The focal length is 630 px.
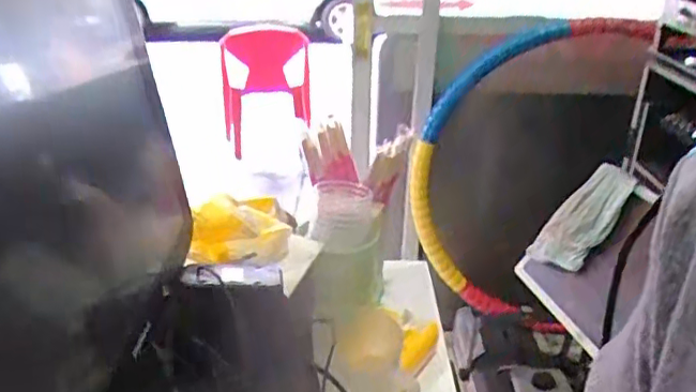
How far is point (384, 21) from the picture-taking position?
5.221 ft

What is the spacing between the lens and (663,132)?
124.3 centimetres

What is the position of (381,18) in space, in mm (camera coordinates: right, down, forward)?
(85, -448, 1588)

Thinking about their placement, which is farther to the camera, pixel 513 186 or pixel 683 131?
pixel 513 186

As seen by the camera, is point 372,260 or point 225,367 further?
point 372,260

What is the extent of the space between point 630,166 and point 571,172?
33.2cm

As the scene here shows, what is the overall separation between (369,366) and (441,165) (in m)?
1.016

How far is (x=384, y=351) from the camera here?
67.7cm

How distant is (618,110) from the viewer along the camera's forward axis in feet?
4.953

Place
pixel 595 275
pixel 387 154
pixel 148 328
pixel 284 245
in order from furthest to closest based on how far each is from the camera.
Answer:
pixel 595 275
pixel 387 154
pixel 284 245
pixel 148 328

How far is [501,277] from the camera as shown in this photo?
67.49 inches

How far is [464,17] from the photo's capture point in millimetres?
1548

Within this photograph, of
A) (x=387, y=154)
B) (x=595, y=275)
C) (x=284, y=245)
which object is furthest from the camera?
(x=595, y=275)

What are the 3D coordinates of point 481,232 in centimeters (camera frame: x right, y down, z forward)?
(36.5, 10.1, 171.7)

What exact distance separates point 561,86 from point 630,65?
15.9 centimetres

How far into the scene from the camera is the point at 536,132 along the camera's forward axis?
1.535 metres

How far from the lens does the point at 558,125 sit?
5.019 feet

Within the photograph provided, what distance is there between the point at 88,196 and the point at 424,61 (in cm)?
102.2

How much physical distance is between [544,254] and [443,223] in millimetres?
453

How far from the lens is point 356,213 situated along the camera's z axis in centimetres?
72.8

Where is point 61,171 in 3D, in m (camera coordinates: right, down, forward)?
(-0.305, -0.026, 0.667)

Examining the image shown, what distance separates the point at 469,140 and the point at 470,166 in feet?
0.219

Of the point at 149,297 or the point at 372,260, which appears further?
the point at 372,260
